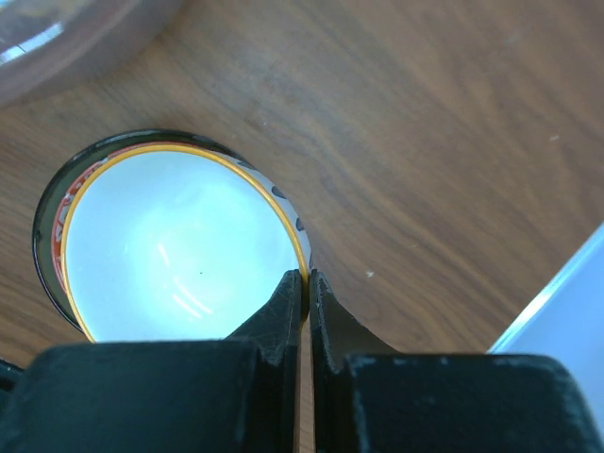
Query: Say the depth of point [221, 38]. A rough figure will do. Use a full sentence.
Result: In camera coordinates, point [221, 38] has a depth of 231 millimetres.
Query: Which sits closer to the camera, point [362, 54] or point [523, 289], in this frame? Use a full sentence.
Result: Comparing point [362, 54] and point [523, 289], the smaller distance from the camera belongs to point [362, 54].
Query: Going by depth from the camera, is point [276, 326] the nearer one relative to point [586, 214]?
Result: Yes
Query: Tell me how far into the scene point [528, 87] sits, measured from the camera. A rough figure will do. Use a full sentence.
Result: The estimated depth of point [528, 87] from the camera is 280 millimetres.
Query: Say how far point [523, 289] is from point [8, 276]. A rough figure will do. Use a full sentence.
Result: Point [8, 276] lies at a distance from point [523, 289] of about 408 millimetres.
